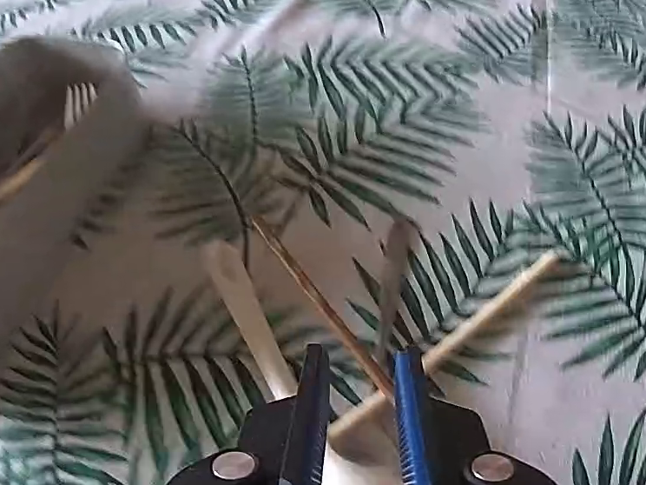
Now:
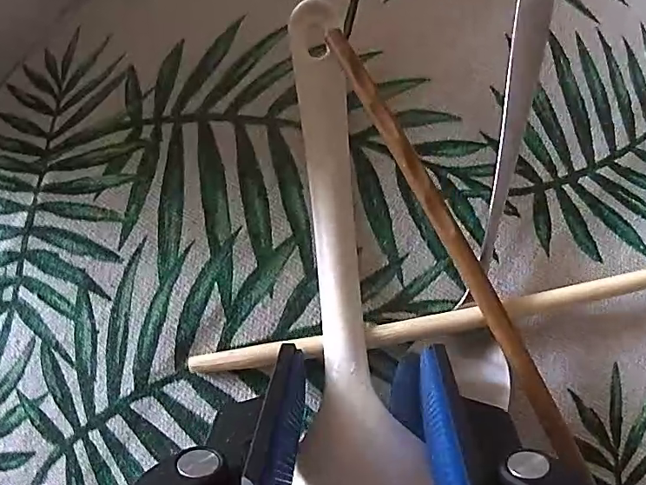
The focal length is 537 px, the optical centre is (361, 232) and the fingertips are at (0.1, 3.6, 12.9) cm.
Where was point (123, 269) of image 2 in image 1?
[130, 466]
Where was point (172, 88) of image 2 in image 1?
[136, 340]
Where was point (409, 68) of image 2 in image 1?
[290, 300]
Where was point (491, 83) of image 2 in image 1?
[348, 299]
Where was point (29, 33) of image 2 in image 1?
[20, 306]
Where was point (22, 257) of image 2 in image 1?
[54, 467]
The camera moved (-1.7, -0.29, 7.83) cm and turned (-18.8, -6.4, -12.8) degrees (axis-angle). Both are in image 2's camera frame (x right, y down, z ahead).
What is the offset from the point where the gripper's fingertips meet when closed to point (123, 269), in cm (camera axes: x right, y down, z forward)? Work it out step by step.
In image 1: (130, 466)
Lens distortion: too large to triangulate
Estimated depth ≈ 13.8 cm
Right of the camera ≈ -6.6 cm
Down from the camera ≈ 1.0 cm
From the fingertips = (right, down, depth) - fingertips = (-6.6, 1.0, 13.8) - (0.1, 3.6, 12.9) = (-6.7, -2.6, 0.9) cm
Would the fingertips close on that exact spot? no
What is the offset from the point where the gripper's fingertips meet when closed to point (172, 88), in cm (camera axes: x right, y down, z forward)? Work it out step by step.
In image 1: (136, 340)
Lens distortion: too large to triangulate
Estimated depth ≈ 15.5 cm
Right of the camera ≈ -5.9 cm
Down from the camera ≈ -4.5 cm
From the fingertips = (right, down, depth) - fingertips = (-5.9, -4.5, 15.5) - (0.1, 3.6, 12.9) = (-6.0, -8.1, 2.6) cm
Would the fingertips close on that exact spot? no
